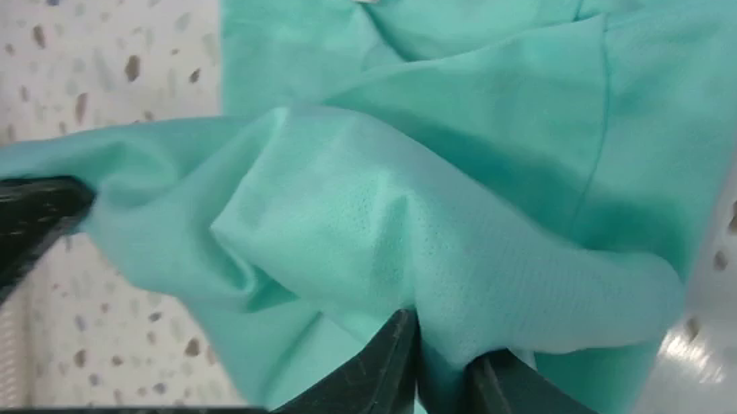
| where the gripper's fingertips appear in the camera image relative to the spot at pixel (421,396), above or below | above |
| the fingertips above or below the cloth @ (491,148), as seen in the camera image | below |
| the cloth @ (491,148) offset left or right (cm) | right by 2.0 |
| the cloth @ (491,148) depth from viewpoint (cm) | 20.1 |
